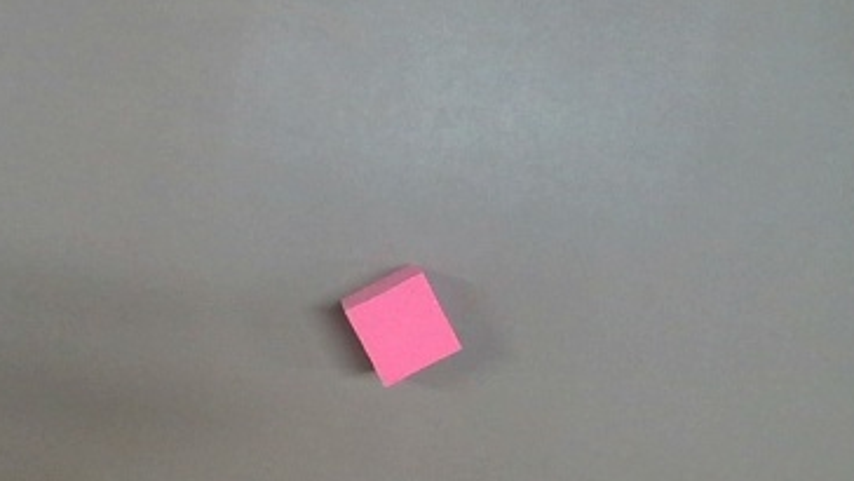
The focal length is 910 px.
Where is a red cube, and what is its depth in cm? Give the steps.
Location: (402, 327)
Edges: (377, 278), (423, 368)
Apparent span = sqrt((423 - 377)^2 + (368 - 278)^2) = 101 px
Actual span: about 6.9 cm
Distance = focal length * actual span / apparent span = 910 * 6.9 / 101 = 62.2 cm
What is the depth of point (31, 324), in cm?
67.9
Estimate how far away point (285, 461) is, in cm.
68.6
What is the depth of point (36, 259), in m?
0.674
